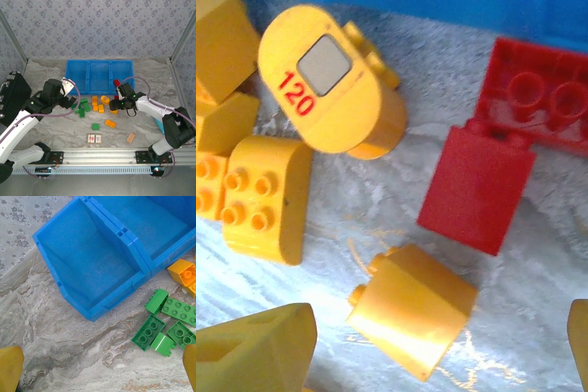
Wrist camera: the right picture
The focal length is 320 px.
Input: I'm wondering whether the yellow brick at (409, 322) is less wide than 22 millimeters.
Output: no
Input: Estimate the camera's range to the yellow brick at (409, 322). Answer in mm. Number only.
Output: 117
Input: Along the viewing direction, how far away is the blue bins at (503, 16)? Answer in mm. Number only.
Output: 103
